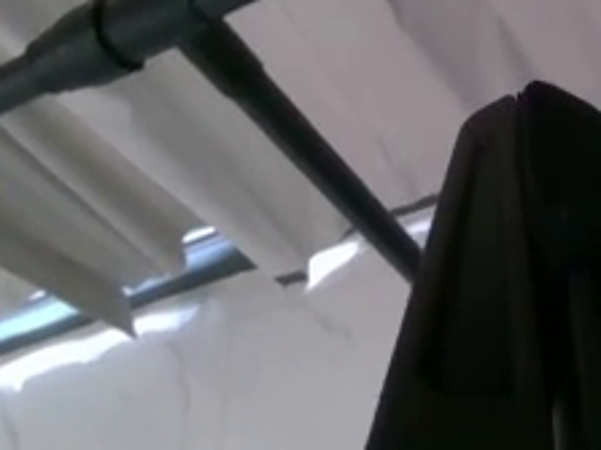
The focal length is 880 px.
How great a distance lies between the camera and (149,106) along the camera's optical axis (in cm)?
150.8

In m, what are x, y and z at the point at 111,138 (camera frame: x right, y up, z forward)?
(-0.306, 0.147, 1.528)

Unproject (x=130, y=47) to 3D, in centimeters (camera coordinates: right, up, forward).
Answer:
(-8.0, 8.6, 43.5)

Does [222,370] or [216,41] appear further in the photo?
[222,370]

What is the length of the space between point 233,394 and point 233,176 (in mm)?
434

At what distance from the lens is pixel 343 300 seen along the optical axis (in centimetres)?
173.3

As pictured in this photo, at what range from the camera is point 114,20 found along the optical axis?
0.433 meters

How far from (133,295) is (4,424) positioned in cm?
40.8

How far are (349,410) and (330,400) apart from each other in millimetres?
49

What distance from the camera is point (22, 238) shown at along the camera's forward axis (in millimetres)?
1792

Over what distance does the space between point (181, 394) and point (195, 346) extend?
0.100m

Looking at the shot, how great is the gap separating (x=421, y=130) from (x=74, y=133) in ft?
2.045

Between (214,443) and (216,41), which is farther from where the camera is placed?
(214,443)

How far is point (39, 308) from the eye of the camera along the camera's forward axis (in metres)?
2.111

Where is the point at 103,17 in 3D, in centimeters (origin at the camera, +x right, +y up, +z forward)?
(-9.3, 10.1, 43.6)

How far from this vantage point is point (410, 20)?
138.3 cm

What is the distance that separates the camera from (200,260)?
75.54 inches

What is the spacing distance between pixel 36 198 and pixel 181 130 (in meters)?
0.365

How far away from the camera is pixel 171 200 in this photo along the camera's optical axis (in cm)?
182.3

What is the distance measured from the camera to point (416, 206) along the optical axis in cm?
169.5
